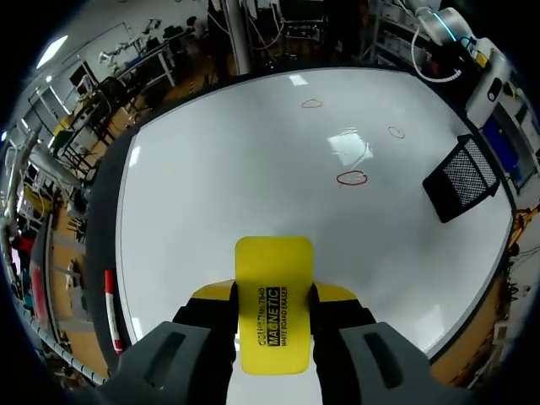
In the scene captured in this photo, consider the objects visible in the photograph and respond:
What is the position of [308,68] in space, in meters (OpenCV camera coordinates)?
(0.084, -0.339, 0.336)

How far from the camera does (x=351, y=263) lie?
164mm

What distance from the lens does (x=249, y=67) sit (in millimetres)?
829

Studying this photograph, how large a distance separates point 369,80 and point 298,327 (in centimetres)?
48.9

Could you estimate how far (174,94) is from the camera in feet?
6.217

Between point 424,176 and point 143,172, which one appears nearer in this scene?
point 424,176

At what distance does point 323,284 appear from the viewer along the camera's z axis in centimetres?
9.4

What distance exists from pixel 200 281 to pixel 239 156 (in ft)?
0.544

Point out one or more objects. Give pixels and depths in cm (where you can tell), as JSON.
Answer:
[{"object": "eraser", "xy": [272, 303], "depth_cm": 9.1}, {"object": "mesh holder", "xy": [467, 178]}]

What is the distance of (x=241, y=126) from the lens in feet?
0.848

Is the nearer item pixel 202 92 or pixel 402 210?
pixel 402 210

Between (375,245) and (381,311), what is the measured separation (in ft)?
0.248

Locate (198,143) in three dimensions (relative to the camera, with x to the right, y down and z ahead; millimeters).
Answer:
(-122, -102, 255)

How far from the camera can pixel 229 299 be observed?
3.14 inches

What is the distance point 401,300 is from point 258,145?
26.7 cm

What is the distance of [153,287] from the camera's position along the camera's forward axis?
0.170 metres

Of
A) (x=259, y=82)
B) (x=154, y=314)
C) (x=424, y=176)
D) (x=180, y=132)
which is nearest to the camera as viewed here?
(x=154, y=314)

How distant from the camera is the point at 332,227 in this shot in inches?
7.19
